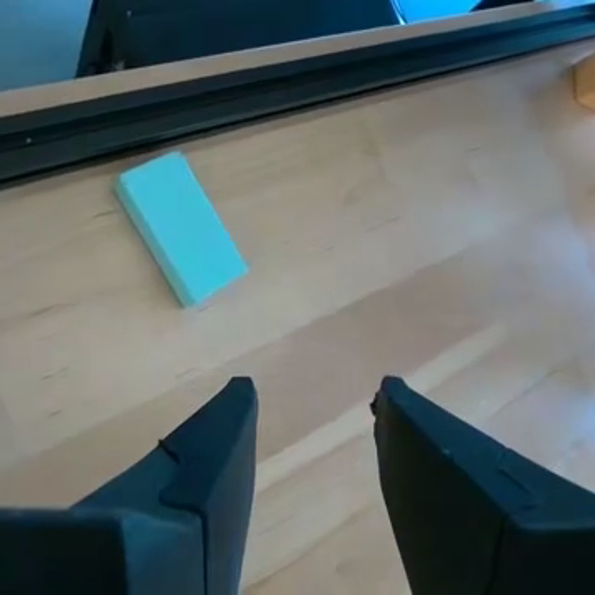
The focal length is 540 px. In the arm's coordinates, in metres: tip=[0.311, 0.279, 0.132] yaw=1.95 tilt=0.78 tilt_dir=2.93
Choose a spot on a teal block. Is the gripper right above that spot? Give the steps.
Teal block: pixel (182, 253)
Where the gripper would land: (135, 425)
Gap right in the picture ≈ 0.011 m
Gap up in the picture ≈ 0.070 m
Picture right, in the arm's axes = (cos(yaw), sin(yaw)) = (cos(1.95), sin(1.95)) = (-0.370, 0.929)
Picture up, in the arm's axes = (-sin(yaw), cos(yaw)) = (-0.929, -0.370)
Move = gap right × picture right + gap up × picture up = 0.011 × (-0.370, 0.929) + 0.070 × (-0.929, -0.370) = (-0.069, -0.016) m
Target = tip + move = (0.311, 0.279) + (-0.069, -0.016) = (0.242, 0.263) m
Distance to move = √((-0.069)² + (-0.016)²) = 0.071 m
Lined up (within 0.02 m)? 0.071 ≥ 0.02, so no
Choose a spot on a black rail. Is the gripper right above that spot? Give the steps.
Black rail: pixel (225, 99)
Where the gripper would land: (135, 425)
Gap right in the picture ≈ 0.023 m
Gap up in the picture ≈ 0.142 m
Picture right, in the arm's axes = (cos(yaw), sin(yaw)) = (cos(1.95), sin(1.95)) = (-0.370, 0.929)
Picture up, in the arm's axes = (-sin(yaw), cos(yaw)) = (-0.929, -0.370)
Move = gap right × picture right + gap up × picture up = 0.023 × (-0.370, 0.929) + 0.142 × (-0.929, -0.370) = (-0.140, -0.031) m
Target = tip + move = (0.311, 0.279) + (-0.140, -0.031) = (0.171, 0.248) m
Distance to move = √((-0.140)² + (-0.031)²) = 0.143 m
Lined up (within 0.02 m)? 0.143 ≥ 0.02, so no
